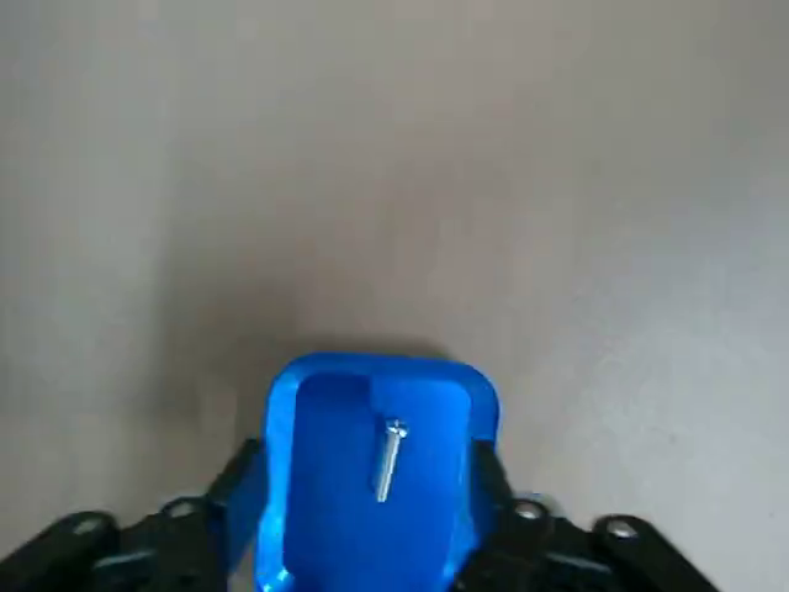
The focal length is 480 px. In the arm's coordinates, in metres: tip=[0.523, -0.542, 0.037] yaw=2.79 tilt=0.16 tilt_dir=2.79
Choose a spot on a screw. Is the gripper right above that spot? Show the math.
Screw: at (396, 428)
Spot straight below the gripper: (364, 426)
Offset right in the image ≈ 0.012 m
Offset up in the image ≈ 0.000 m
Image right, in the arm's axes = (cos(yaw), sin(yaw)) = (cos(2.79), sin(2.79)) = (-0.939, 0.344)
Image up, in the arm's axes = (-sin(yaw), cos(yaw)) = (-0.344, -0.939)
Move = offset right · image right + offset up · image up = 0.012 · (-0.939, 0.344) + 0.000 · (-0.344, -0.939) = (-0.011, 0.004) m
Goal = tip + move = (0.523, -0.542) + (-0.011, 0.004) = (0.512, -0.538) m
Distance to move = √((-0.011)² + 0.004²) = 0.012 m
Lined up (within 0.02 m)? 0.012 < 0.02, so yes
